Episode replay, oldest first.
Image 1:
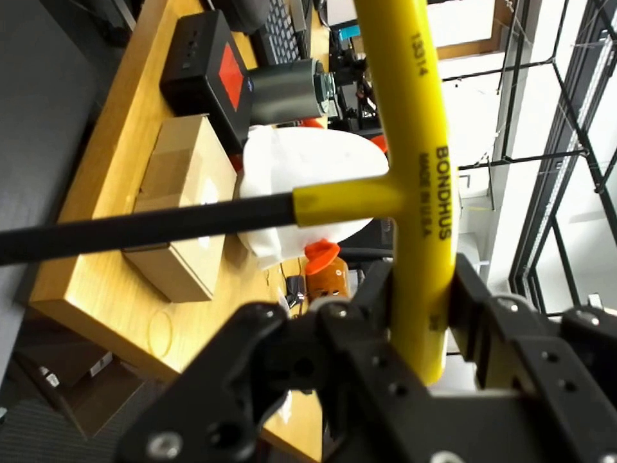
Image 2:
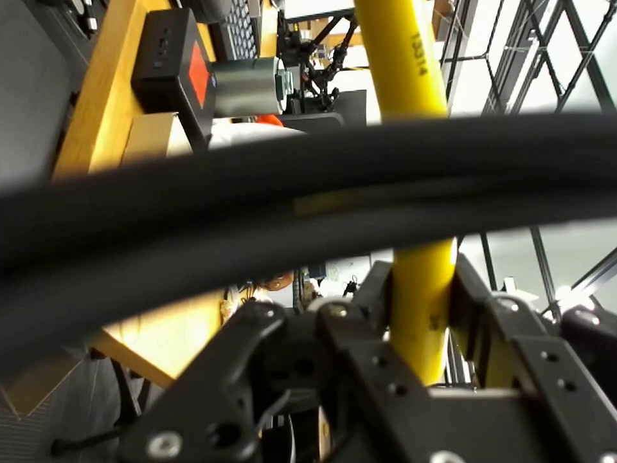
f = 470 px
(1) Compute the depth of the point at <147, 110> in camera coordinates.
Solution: The depth is 20.2 inches.
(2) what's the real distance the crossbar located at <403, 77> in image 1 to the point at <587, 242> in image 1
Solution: It comes to 230.3 inches.
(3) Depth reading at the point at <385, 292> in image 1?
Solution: Maybe 5.7 inches.
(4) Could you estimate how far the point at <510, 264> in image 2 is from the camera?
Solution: It's 207.3 inches away.
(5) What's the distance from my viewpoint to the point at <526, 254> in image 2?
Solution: Roughly 202.2 inches from the viewpoint.
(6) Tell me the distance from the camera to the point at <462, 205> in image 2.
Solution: Approximately 4.0 inches.
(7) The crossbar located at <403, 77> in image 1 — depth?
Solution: I'd say 4.6 inches.
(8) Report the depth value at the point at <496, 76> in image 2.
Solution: Close to 164.7 inches.
